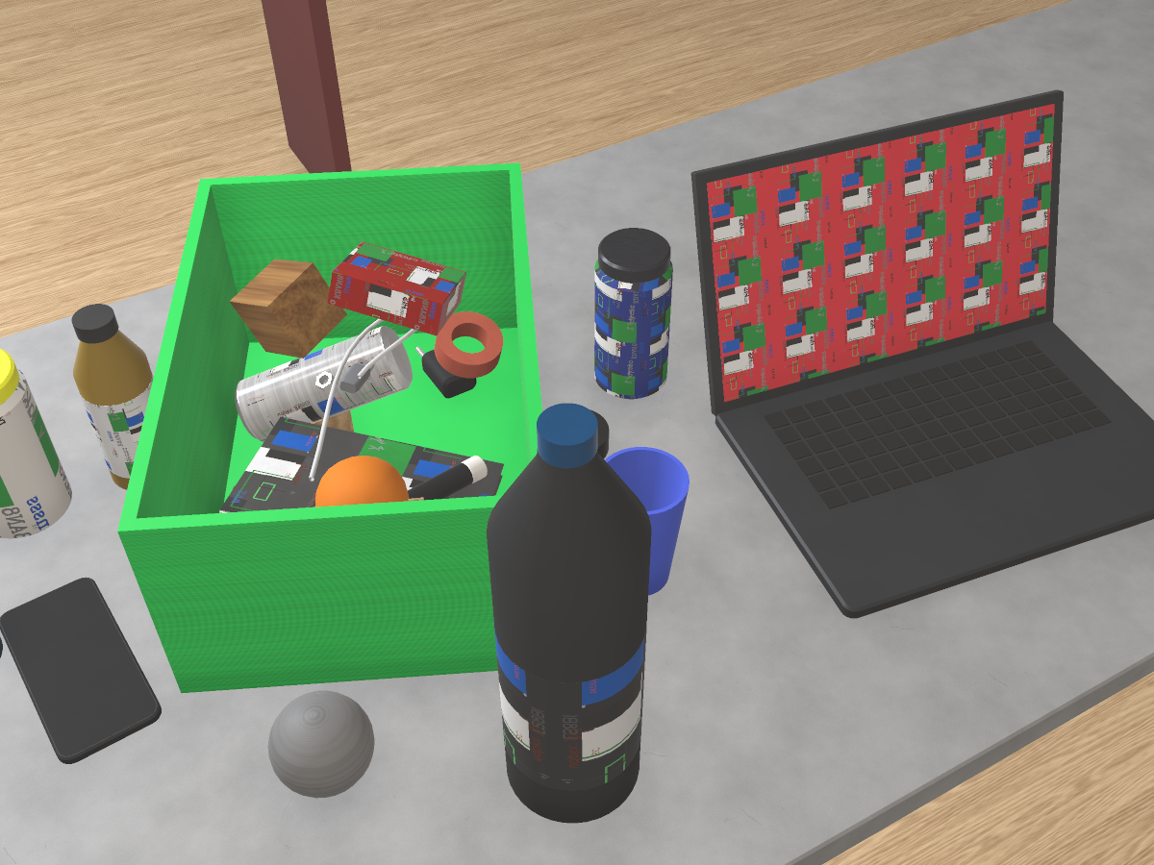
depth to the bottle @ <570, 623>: 66.3 centimetres
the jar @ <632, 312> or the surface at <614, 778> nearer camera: The surface at <614, 778>
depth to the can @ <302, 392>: 99.4 centimetres
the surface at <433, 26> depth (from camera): 299.2 centimetres
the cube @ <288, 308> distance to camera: 99.0 centimetres
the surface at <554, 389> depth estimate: 110.1 centimetres
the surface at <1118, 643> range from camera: 90.6 centimetres
